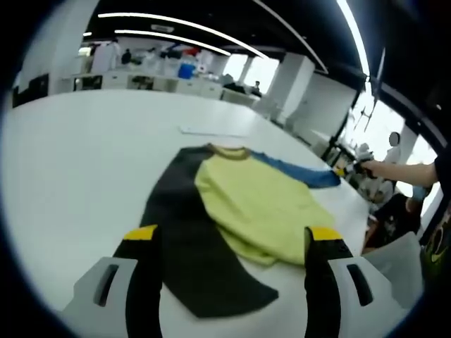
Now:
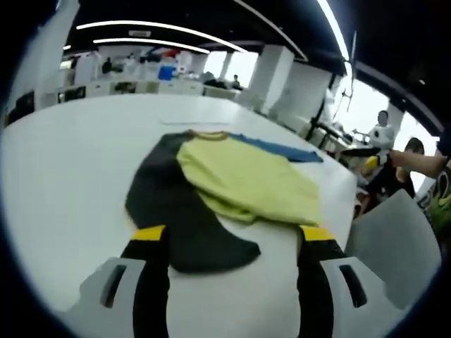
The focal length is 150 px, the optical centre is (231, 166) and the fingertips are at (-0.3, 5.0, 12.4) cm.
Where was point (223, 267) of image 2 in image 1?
[239, 312]
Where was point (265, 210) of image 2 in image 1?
[287, 254]
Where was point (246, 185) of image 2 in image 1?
[269, 221]
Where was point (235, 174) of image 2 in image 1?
[256, 205]
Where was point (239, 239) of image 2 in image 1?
[258, 283]
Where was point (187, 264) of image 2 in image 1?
[203, 309]
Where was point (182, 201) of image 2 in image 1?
[201, 236]
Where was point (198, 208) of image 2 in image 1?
[218, 245]
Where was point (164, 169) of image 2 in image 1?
[181, 194]
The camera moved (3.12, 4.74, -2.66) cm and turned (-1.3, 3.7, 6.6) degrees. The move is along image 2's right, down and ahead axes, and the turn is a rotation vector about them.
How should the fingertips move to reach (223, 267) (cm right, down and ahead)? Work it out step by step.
Same point in image 1: (239, 312)
Lens distortion: too large to triangulate
Depth by eye ≈ 14.1 cm
Right of the camera ≈ -0.9 cm
Down from the camera ≈ 11.4 cm
Offset = (right, down, depth) - fingertips = (-0.9, 11.4, 14.1) - (-0.3, 5.0, 12.4) = (-0.6, 6.4, 1.7) cm
Between the fingers? no
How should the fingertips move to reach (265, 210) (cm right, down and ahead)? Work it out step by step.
Same point in image 1: (287, 254)
Lens distortion: too large to triangulate
Depth by eye ≈ 21.4 cm
Right of the camera ≈ 5.1 cm
Down from the camera ≈ 6.6 cm
Offset = (right, down, depth) - fingertips = (5.1, 6.6, 21.4) - (-0.3, 5.0, 12.4) = (5.4, 1.6, 9.0) cm
Between the fingers? no
